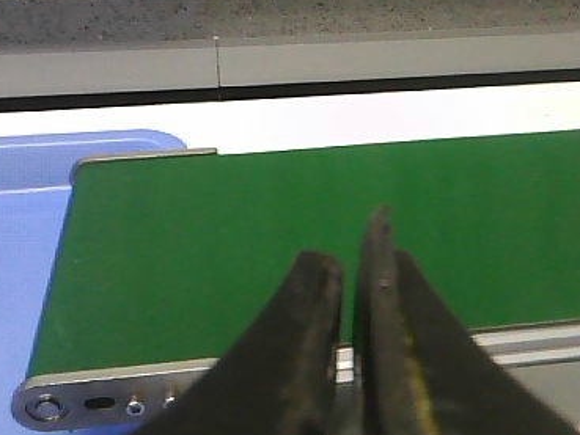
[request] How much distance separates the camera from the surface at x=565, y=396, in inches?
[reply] The camera is 15 inches from the surface at x=565, y=396.
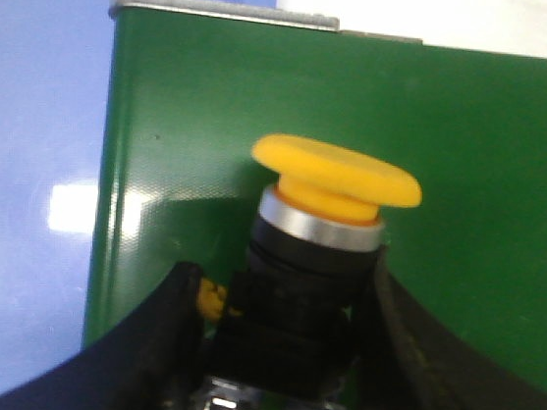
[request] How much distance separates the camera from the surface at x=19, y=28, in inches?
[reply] The camera is 9 inches from the surface at x=19, y=28.
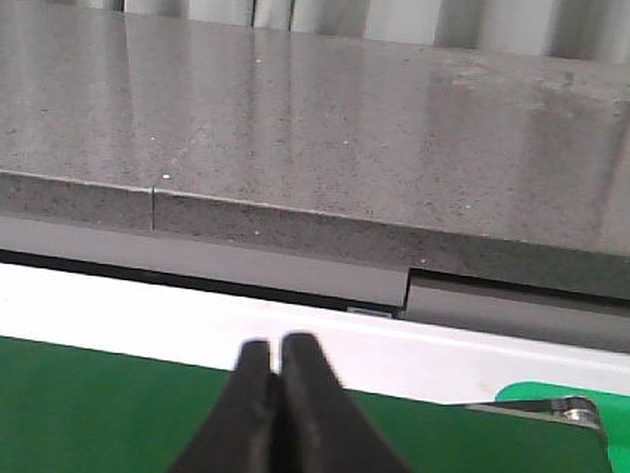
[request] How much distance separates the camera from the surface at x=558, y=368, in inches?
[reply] The camera is 24 inches from the surface at x=558, y=368.
